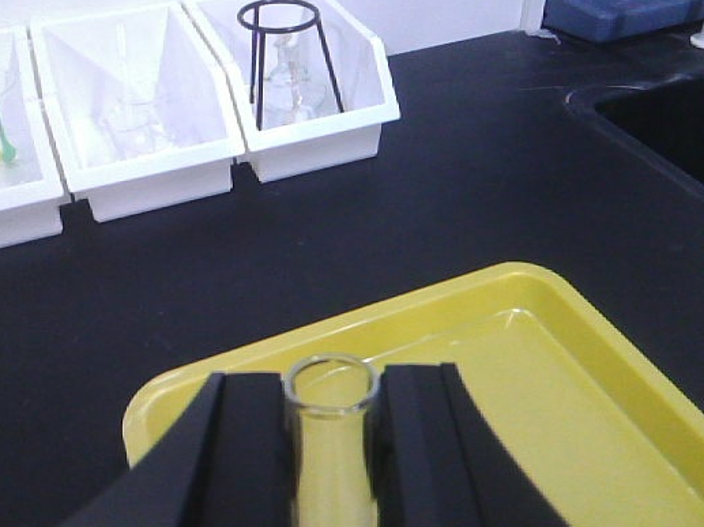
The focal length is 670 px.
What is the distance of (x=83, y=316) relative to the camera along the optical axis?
0.53 metres

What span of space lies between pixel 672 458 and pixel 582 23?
2.062ft

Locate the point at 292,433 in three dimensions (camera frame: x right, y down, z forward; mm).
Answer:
(-9, 26, 102)

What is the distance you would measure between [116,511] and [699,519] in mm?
422

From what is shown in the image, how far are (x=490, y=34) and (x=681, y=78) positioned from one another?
24.7cm

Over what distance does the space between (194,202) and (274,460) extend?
22.49 inches

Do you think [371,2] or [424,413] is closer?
[424,413]

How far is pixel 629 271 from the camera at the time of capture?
57.1cm

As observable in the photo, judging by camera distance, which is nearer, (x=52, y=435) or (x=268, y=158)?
(x=52, y=435)

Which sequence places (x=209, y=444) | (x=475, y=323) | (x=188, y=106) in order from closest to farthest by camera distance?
1. (x=209, y=444)
2. (x=475, y=323)
3. (x=188, y=106)

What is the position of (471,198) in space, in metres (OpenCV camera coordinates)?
(0.116, -0.063, 0.647)

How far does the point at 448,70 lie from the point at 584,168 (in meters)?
0.25

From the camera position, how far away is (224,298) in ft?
1.78

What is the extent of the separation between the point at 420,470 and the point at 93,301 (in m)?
0.50

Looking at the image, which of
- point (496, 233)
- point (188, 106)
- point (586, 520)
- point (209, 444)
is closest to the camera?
point (209, 444)

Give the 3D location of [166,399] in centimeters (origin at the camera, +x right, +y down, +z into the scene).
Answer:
(-12.1, 8.9, 43.6)

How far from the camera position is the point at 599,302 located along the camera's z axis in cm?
54.3

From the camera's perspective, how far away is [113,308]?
0.54 m

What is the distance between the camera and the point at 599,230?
2.008 ft

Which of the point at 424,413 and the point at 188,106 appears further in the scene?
the point at 188,106

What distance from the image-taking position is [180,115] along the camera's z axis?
70.3 centimetres

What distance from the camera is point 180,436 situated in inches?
3.61

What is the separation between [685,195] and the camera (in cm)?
65.2
